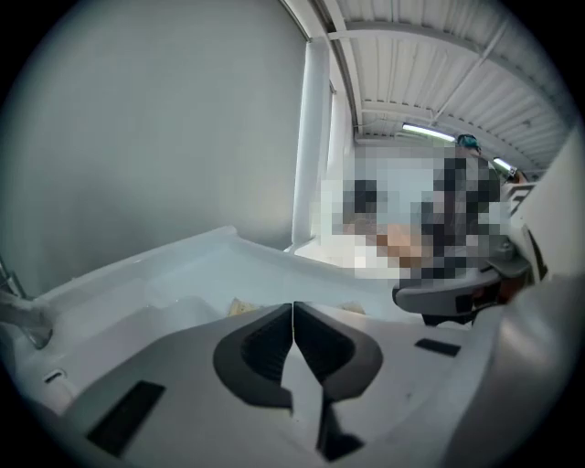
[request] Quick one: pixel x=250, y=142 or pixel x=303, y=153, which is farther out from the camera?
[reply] Pixel x=303, y=153.
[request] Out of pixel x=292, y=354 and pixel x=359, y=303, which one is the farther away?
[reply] Pixel x=359, y=303.
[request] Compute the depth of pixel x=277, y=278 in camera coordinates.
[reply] 292 mm.
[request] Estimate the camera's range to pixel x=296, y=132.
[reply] 901 mm.
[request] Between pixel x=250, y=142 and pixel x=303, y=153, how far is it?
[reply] 554 mm.
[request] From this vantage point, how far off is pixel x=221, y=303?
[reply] 205 mm.
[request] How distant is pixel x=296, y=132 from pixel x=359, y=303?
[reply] 1122 mm.
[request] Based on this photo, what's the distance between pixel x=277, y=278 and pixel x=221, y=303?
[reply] 125 mm.
